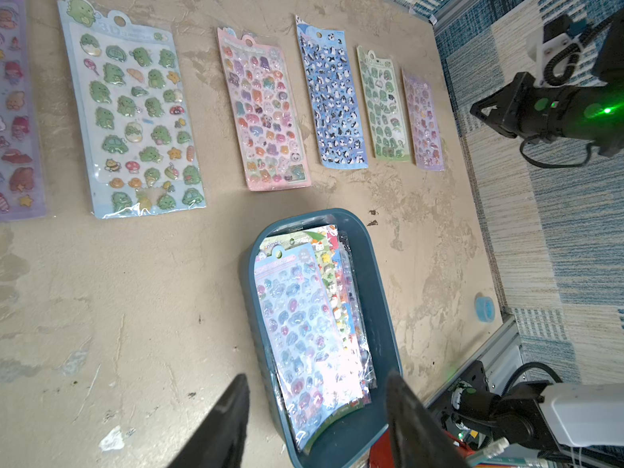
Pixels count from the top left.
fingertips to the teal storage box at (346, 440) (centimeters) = right by 2.9, down by 23.2, forward by 10.2
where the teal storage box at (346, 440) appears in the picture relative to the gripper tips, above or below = below
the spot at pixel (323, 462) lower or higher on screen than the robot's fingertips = lower
